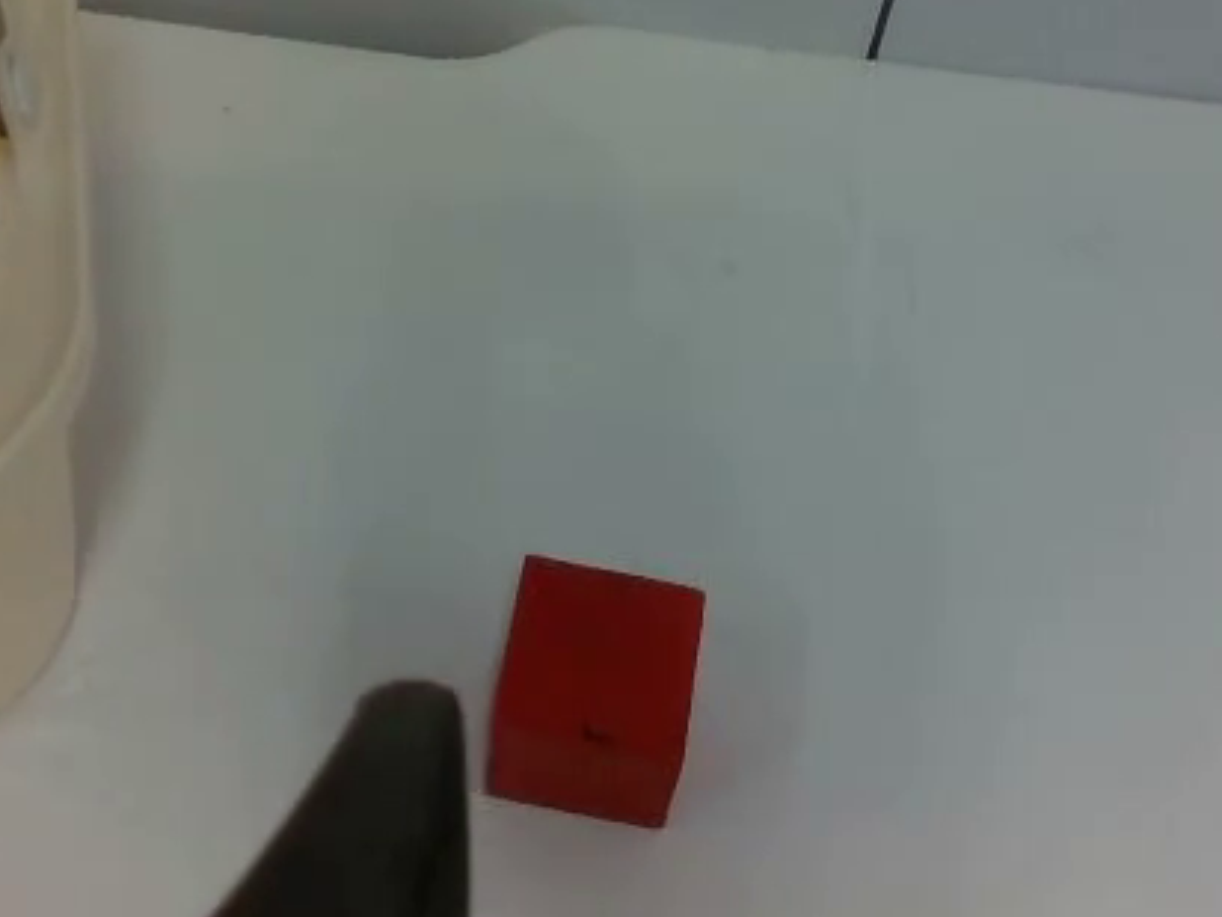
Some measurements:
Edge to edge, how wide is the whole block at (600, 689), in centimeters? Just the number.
4.9
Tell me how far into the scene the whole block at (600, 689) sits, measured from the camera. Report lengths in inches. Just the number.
18.3
